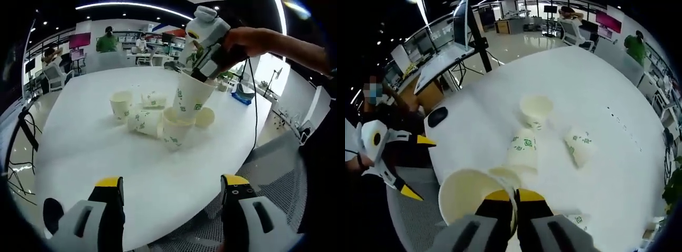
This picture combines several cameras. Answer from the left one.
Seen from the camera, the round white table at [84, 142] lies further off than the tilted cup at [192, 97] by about 0.049 m.
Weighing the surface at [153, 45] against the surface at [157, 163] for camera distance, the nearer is the surface at [157, 163].
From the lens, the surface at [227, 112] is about 0.514 m away.
